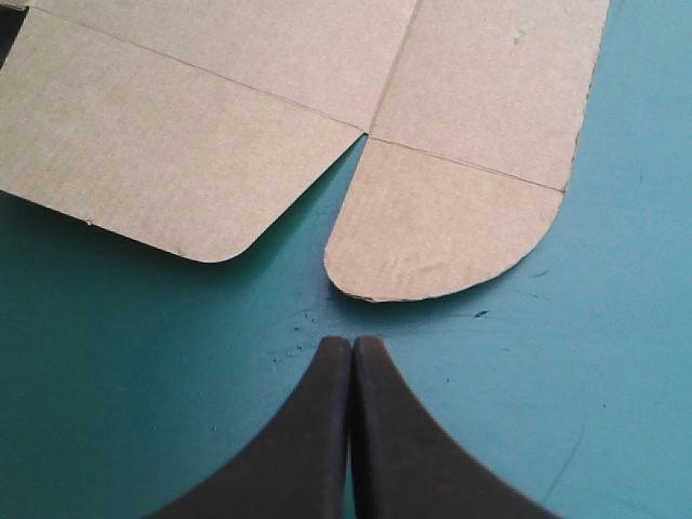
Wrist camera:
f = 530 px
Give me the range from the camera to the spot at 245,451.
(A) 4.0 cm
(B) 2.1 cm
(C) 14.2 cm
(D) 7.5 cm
D
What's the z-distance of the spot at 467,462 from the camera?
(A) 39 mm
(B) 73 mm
B
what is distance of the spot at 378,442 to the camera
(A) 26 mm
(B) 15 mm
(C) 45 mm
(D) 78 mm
D
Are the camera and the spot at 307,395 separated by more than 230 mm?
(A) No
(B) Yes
A
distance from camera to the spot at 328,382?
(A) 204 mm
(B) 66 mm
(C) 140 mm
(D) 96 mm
D
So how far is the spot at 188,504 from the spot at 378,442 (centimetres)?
2.8 cm
